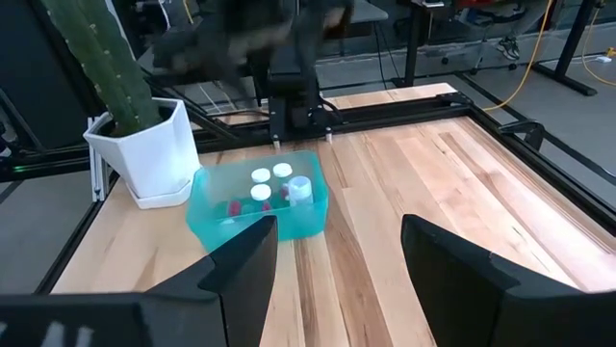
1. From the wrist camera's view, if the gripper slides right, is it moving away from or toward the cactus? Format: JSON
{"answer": "away from"}
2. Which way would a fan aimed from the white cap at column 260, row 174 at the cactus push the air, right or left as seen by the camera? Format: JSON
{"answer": "left"}
